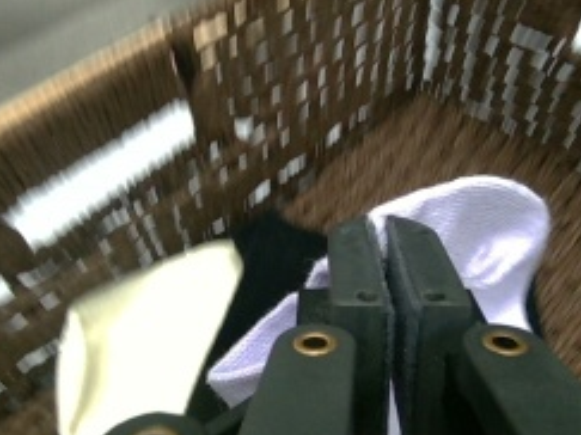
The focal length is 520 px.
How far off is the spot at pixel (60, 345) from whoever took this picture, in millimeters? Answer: The estimated depth of the spot at pixel (60, 345) from the camera is 222 millimeters.
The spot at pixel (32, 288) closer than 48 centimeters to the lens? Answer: yes
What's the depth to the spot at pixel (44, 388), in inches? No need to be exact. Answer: The distance from the camera to the spot at pixel (44, 388) is 9 inches.
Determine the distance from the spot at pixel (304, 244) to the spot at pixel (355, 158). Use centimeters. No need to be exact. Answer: Taking depth into account, the spot at pixel (304, 244) and the spot at pixel (355, 158) are 11 centimeters apart.
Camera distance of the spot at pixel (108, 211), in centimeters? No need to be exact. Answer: The spot at pixel (108, 211) lies at roughly 21 centimeters from the camera.
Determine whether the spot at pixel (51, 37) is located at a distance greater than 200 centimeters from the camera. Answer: no
